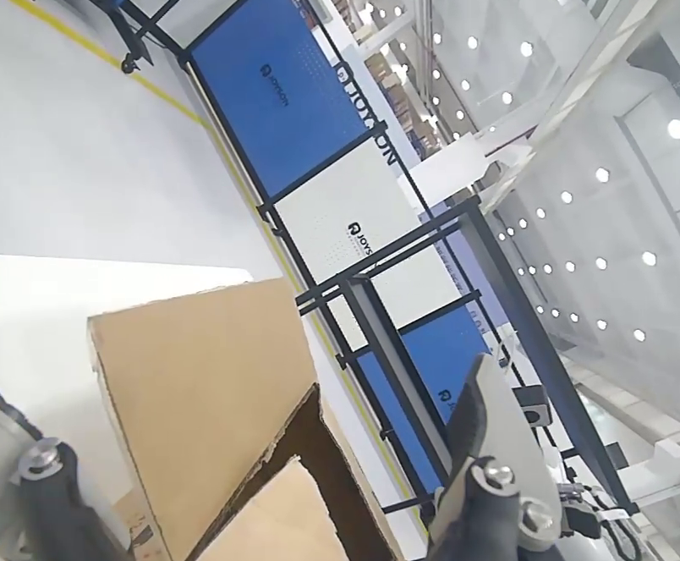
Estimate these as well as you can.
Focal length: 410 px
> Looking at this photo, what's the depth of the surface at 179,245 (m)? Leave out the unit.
2.04
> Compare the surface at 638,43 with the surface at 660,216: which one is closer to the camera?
surface at 638,43
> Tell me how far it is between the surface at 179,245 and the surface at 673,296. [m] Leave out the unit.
5.72
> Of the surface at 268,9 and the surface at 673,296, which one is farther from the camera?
surface at 673,296
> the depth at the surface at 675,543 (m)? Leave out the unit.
4.71
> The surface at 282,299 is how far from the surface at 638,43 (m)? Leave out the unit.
5.13
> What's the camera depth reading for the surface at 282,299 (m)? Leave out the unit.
0.38
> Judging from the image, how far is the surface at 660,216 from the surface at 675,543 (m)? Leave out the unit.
3.82
